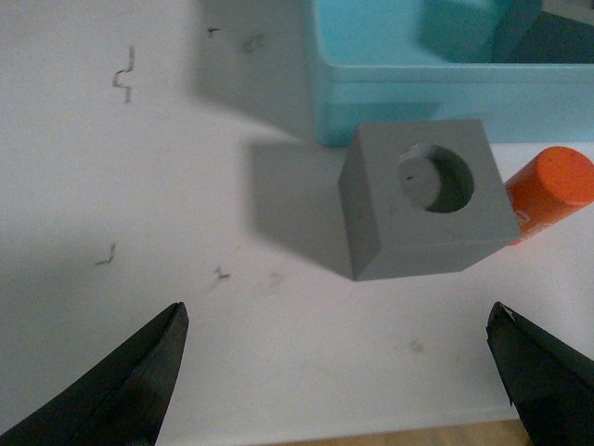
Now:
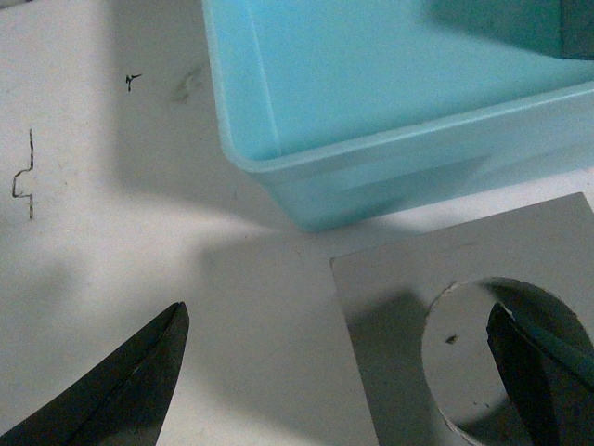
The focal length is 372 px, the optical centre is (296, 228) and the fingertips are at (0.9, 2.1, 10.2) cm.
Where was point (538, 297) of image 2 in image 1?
[451, 162]
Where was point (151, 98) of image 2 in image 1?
[226, 45]
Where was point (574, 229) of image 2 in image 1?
[473, 132]
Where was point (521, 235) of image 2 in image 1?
[449, 130]
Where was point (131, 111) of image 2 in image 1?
[210, 51]
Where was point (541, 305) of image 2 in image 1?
[452, 167]
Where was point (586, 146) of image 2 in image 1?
[492, 115]
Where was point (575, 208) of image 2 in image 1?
[476, 124]
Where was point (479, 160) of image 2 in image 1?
[436, 105]
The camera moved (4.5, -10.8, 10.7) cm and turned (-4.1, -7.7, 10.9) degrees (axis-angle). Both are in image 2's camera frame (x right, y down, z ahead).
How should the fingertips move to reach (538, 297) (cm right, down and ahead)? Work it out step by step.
In image 1: (451, 162)
Lens distortion: small
With the camera's turn undone = (451, 162) rotated by (4.1, 7.7, -10.9) degrees = (497, 93)
Parallax in y = 93 − 297 = -204 px
Pixels from centre = 93 − 228 = -135 px
Depth = (focal length × move down − pixels from centre × move ahead) / parallax = (372 × (-10.8) − (-135) × 10.7) / (-204) = (-4017.6 − (-1444.5)) / (-204) = -2573.1 / (-204) = 12.6 cm
Right of the camera = (x − centre x) × depth / focal length = (538 − 296) × 12.6 / 372 = 8.2 cm
Down from the camera = (y − centre y) × depth / focal length = (297 − 228) × 12.6 / 372 = 2.3 cm
Offset = (right, down, depth) − fingertips = (8.2, 2.3, 12.6) − (0.9, 2.1, 10.2) = (7.3, 0.2, 2.4) cm
Between the fingers? no
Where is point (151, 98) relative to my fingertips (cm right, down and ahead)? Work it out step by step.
In image 1: (226, 45)
Lens distortion: small
With the camera's turn undone = (226, 45) rotated by (4.1, 7.7, -10.9) degrees = (239, 28)
Parallax in x = 239 − 151 = 88 px
Pixels from centre = 239 − 296 = -57 px
Depth = (focal length × move right − pixels from centre × move ahead) / parallax = (372 × 4.5 − (-57) × 10.7) / 88 = (1674 − (-609.9)) / 88 = 2283.9 / 88 = 26.0 cm
Right of the camera ≈ -10.2 cm
Down from the camera ≈ -9.2 cm
Offset = (right, down, depth) − fingertips = (-10.2, -9.2, 26.0) − (0.9, 2.1, 10.2) = (-11.1, -11.3, 15.8) cm
Between the fingers? no
